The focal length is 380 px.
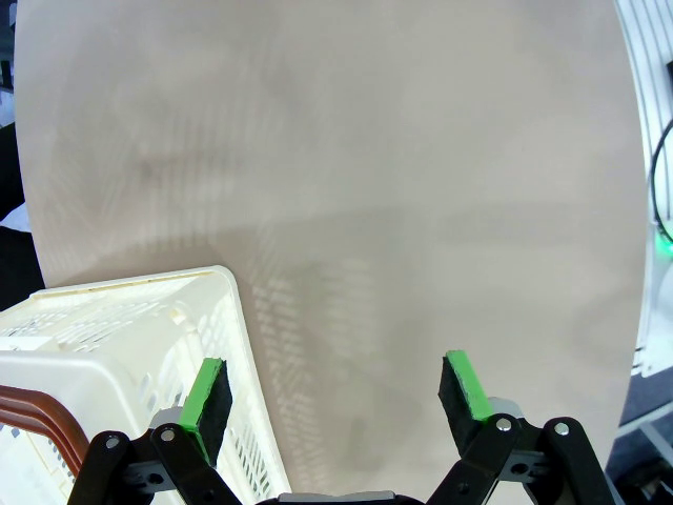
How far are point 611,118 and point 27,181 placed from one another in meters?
0.55

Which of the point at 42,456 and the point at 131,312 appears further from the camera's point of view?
the point at 42,456

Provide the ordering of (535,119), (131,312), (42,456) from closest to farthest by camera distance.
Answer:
(131,312)
(535,119)
(42,456)

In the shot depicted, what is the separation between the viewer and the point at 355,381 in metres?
0.32

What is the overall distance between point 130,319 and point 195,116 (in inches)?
6.51

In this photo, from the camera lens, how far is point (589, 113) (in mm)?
245

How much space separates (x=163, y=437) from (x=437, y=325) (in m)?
0.25

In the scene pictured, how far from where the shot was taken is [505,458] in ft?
0.25

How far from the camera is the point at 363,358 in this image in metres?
0.31

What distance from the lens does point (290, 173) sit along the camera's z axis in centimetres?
27.9

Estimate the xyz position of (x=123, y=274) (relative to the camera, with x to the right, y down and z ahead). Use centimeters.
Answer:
(-19.3, 1.4, 31.2)

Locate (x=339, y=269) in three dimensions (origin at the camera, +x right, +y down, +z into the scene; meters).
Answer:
(0.003, 0.008, 0.294)

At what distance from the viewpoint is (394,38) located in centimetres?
24.8

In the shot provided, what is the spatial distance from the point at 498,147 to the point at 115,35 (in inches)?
13.39

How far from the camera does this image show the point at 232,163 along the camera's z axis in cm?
28.1

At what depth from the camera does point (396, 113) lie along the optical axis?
0.26 metres

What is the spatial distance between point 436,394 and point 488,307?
9.0 centimetres

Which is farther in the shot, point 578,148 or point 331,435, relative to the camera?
point 331,435

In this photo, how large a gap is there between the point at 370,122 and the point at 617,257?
0.24 m

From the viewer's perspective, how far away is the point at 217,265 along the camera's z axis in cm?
29.9

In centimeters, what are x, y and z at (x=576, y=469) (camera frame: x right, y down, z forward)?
(5.7, 5.0, 6.8)

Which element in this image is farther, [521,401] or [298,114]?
[521,401]

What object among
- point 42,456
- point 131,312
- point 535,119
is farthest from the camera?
point 42,456
